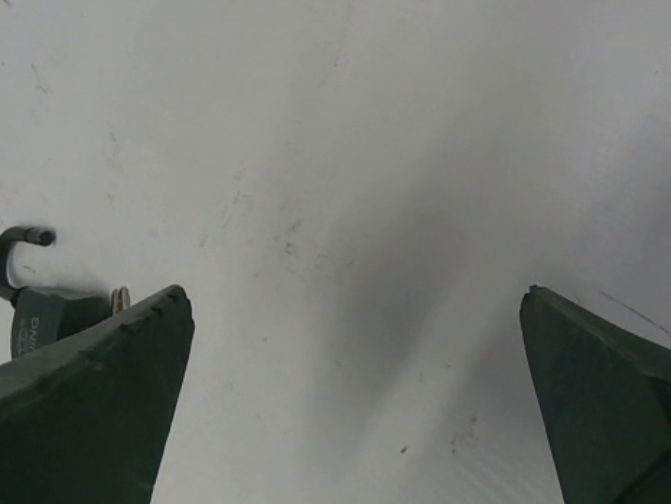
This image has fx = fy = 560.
Looking at this photo, what's the depth of the spot at pixel (310,23) (centimeters)? Number only.
Answer: 20.8
If I'm looking through this camera, how far away is the spot at pixel (59,288) (centimeters)? Number only.
Answer: 31.0
What depth would a depth sensor at the camera report for the spot at pixel (110,420) (centimeters)? Number only.
Answer: 10.4
What's the range from the camera to the spot at pixel (71,189) (centimeters)? Number only.
Answer: 29.8
Depth to the spot at pixel (575,410), please. Measure in centimeters. Number only.
Answer: 11.4
